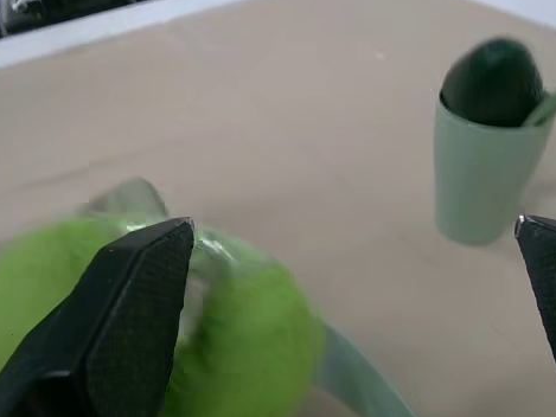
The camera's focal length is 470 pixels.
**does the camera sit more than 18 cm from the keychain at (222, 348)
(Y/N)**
N

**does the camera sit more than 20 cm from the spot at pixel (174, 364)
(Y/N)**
N

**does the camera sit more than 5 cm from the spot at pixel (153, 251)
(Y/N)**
Y

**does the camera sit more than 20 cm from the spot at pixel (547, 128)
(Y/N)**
Y

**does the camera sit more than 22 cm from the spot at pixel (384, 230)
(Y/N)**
Y

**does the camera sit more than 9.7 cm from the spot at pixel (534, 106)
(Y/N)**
Y

